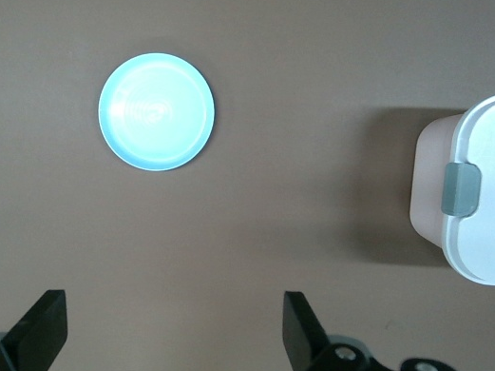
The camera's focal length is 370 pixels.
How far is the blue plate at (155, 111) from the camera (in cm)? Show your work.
Real size: about 18.5 cm
Edges: (156, 53), (156, 170)
Size in pixels = 170 - 53 = 117 px
Distance = focal length * real size / size in pixels = 370 * 18.5 / 117 = 58.5 cm
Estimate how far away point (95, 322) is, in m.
0.640
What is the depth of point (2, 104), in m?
0.611
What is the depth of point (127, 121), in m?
0.599
